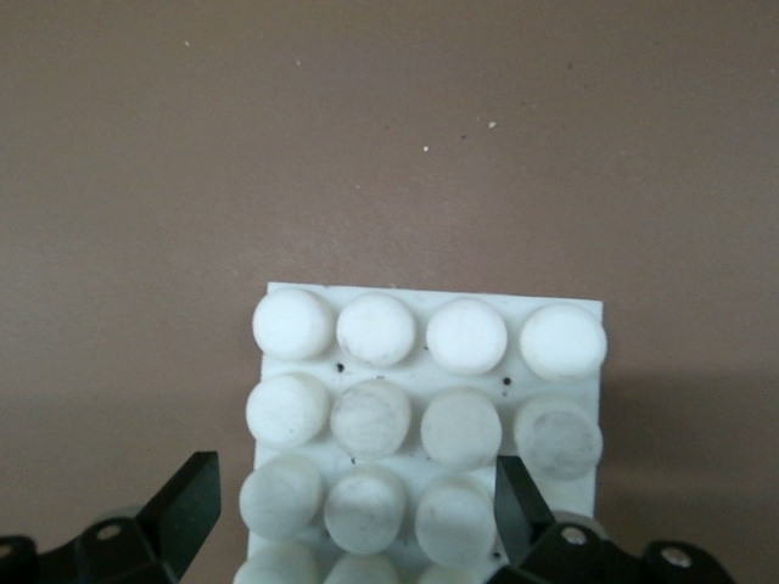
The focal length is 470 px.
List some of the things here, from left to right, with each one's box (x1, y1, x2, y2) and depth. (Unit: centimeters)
- white round cap: [239, 455, 324, 540]; 16.2 cm
- white round cap: [246, 374, 330, 449]; 16.6 cm
- white round cap: [252, 288, 335, 360]; 16.8 cm
- white round cap: [324, 466, 405, 555]; 15.8 cm
- white round cap: [331, 380, 411, 459]; 16.1 cm
- white round cap: [336, 293, 416, 369]; 16.2 cm
- white round cap: [415, 476, 497, 568]; 15.4 cm
- white round cap: [421, 388, 503, 471]; 15.7 cm
- white round cap: [426, 298, 508, 376]; 15.9 cm
- white round cap: [514, 395, 603, 481]; 15.0 cm
- white round cap: [520, 303, 607, 382]; 15.2 cm

